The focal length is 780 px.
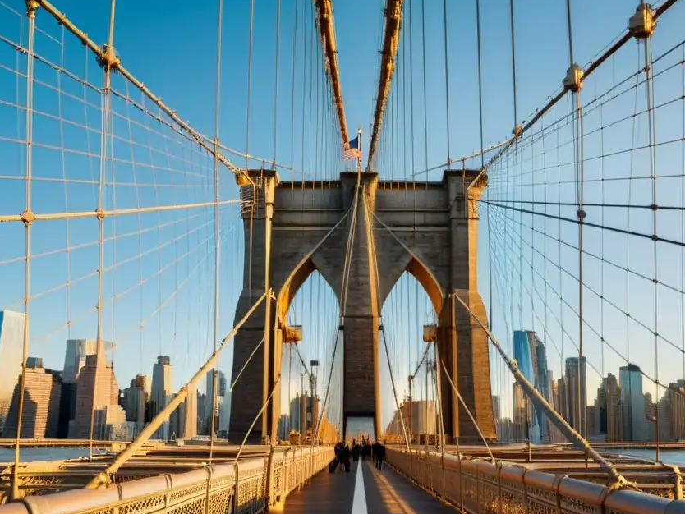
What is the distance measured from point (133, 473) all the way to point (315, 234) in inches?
1053

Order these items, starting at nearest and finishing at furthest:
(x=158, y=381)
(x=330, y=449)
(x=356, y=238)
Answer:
(x=158, y=381) < (x=330, y=449) < (x=356, y=238)

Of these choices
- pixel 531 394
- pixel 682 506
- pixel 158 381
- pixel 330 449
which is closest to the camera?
pixel 682 506

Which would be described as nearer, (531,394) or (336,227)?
(531,394)

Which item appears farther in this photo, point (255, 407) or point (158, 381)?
point (255, 407)

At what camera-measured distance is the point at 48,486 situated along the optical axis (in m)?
7.85

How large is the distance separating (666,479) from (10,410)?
11.7m

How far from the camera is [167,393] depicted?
2016 cm

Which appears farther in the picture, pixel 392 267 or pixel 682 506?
pixel 392 267

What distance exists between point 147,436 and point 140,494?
1.39 meters

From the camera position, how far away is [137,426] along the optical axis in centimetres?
3219

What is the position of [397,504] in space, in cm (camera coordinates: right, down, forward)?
(77, 351, 1097)

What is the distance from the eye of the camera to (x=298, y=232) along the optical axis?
120ft

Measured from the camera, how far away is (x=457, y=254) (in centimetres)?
3464

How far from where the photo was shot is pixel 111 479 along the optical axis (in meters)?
6.55

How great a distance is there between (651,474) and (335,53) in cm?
2489

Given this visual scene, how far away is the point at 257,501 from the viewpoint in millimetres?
9149

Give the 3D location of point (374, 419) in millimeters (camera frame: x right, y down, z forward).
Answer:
(1440, 7182, 34332)

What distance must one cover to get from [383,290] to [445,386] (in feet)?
17.2

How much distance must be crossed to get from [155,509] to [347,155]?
2987 cm

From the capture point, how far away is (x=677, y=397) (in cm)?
1081

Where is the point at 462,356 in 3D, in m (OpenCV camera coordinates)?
(4.99, 4.17, 32.31)

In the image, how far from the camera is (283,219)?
120 ft
